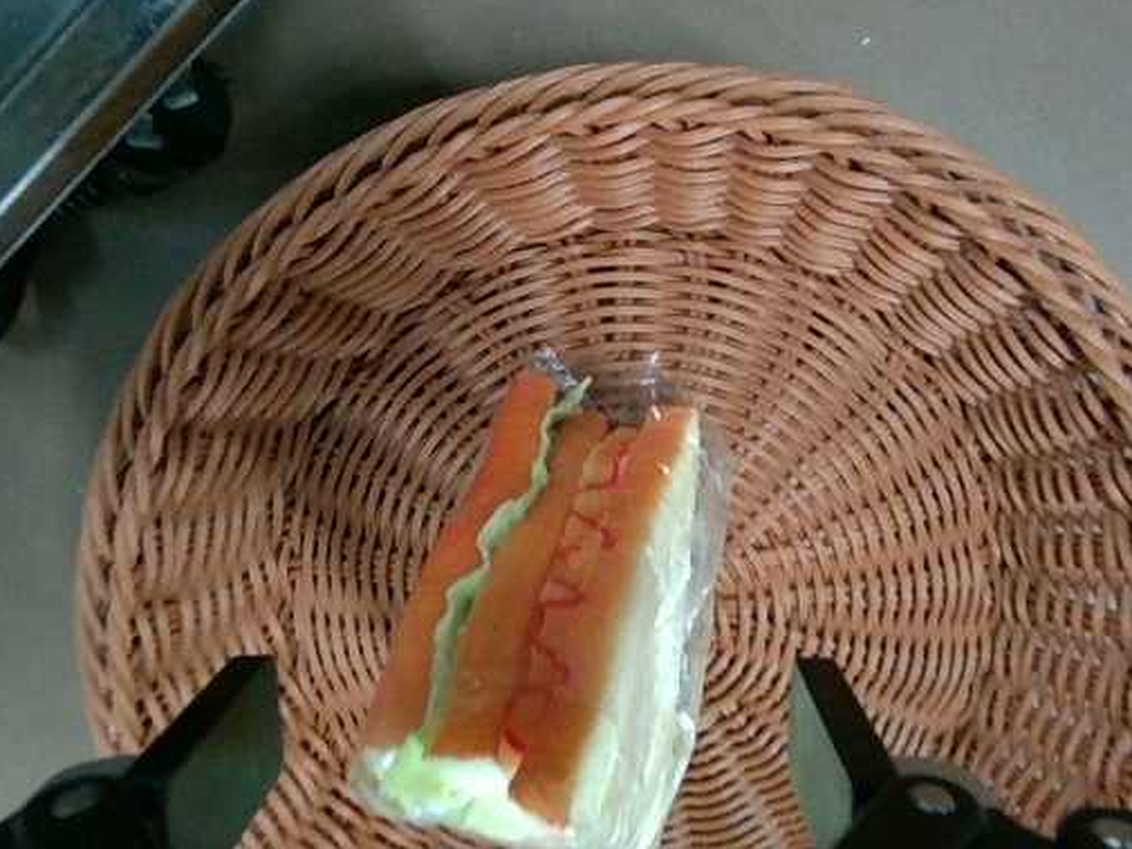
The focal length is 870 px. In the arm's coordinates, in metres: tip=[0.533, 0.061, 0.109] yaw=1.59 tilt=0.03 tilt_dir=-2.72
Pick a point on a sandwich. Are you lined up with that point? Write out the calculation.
Sandwich: at (552, 632)
Going straight down, the gripper lands at: (542, 675)
Offset right in the image ≈ 0.002 m
Offset up in the image ≈ 0.008 m
Image right, in the arm's axes = (cos(yaw), sin(yaw)) = (cos(1.59), sin(1.59)) = (-0.019, 1.000)
Image up, in the arm's axes = (-sin(yaw), cos(yaw)) = (-1.000, -0.019)
Move = offset right × image right + offset up × image up = 0.002 × (-0.019, 1.000) + 0.008 × (-1.000, -0.019) = (-0.008, 0.002) m
Target = tip + move = (0.533, 0.061) + (-0.008, 0.002) = (0.525, 0.063) m
Length of the move = √((-0.008)² + 0.002²) = 0.008 m
Lined up (within 0.02 m)? 0.008 < 0.02, so yes
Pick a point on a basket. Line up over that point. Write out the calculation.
Basket: at (960, 431)
Going straight down, the gripper lands at: (542, 675)
Offset right in the image ≈ 0.115 m
Offset up in the image ≈ 0.028 m
Image right, in the arm's axes = (cos(yaw), sin(yaw)) = (cos(1.59), sin(1.59)) = (-0.019, 1.000)
Image up, in the arm's axes = (-sin(yaw), cos(yaw)) = (-1.000, -0.019)
Move = offset right × image right + offset up × image up = 0.115 × (-0.019, 1.000) + 0.028 × (-1.000, -0.019) = (-0.030, 0.114) m
Target = tip + move = (0.533, 0.061) + (-0.030, 0.114) = (0.503, 0.175) m
Length of the move = √((-0.030)² + 0.114²) = 0.118 m
Already lined up (within 0.02 m)? 0.118 ≥ 0.02, so no
